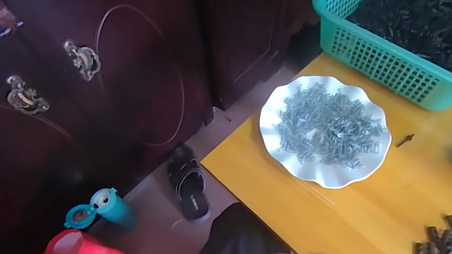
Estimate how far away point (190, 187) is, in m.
0.882
